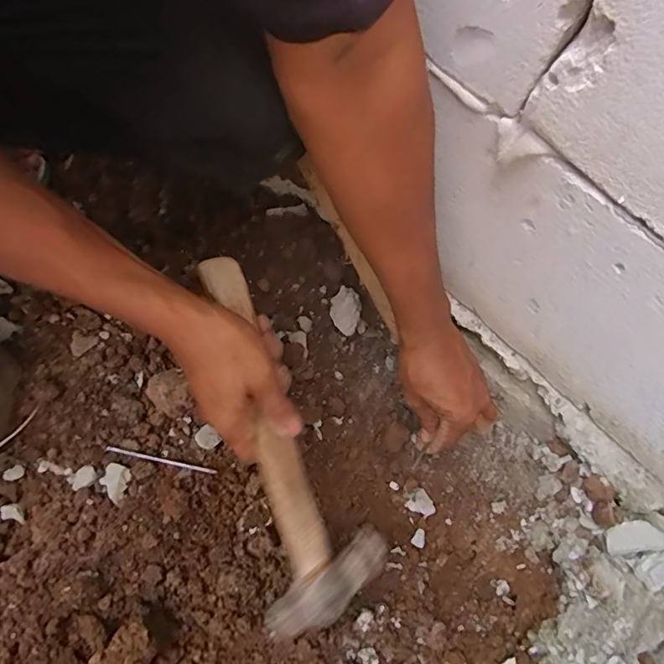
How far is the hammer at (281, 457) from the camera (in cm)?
39.7
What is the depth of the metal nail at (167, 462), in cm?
43.7
